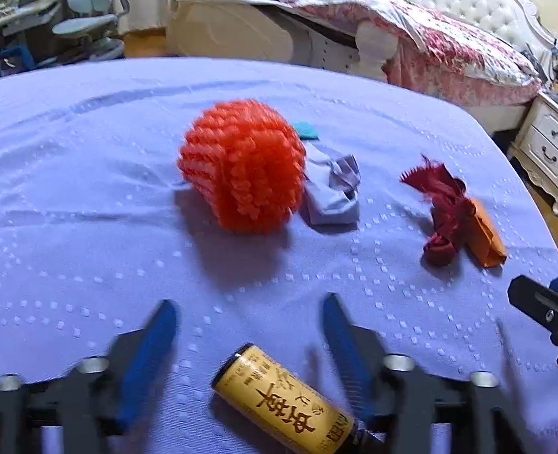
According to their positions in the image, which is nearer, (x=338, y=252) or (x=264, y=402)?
(x=264, y=402)

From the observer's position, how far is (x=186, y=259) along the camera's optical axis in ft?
0.478

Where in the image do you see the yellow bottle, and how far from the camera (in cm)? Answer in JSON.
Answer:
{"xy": [286, 403], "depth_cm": 9.0}

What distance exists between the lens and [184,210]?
16.5 cm

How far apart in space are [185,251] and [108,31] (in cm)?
244.0

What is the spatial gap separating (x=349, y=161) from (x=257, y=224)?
0.072 meters

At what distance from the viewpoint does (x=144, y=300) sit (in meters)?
0.127

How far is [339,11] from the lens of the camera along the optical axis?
53.5cm

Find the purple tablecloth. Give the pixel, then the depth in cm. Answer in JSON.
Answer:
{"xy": [42, 191], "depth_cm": 15.8}

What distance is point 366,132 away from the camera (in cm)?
25.2

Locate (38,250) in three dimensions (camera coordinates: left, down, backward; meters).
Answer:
(0.130, 0.013, -0.130)

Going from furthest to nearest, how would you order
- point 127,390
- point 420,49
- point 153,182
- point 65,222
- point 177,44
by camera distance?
point 177,44 → point 420,49 → point 153,182 → point 65,222 → point 127,390

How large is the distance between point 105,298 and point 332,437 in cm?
11.2

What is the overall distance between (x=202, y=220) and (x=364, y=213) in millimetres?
97

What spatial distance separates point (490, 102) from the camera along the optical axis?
101.1 centimetres

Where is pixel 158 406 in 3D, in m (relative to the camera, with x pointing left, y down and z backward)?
(0.045, 0.070, -0.099)

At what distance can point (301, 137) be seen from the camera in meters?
0.228

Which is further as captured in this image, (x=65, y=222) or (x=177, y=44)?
(x=177, y=44)

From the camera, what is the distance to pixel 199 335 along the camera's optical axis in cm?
12.2
